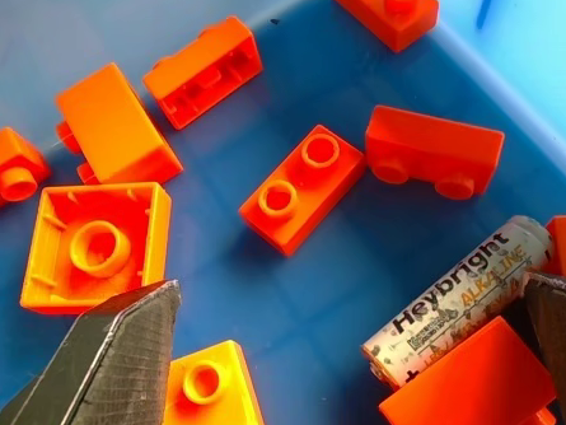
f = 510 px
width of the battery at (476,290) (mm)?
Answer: 14 millimeters
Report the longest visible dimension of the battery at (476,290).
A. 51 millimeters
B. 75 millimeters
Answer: A.
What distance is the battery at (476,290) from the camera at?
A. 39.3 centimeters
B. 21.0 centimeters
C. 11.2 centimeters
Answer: C.
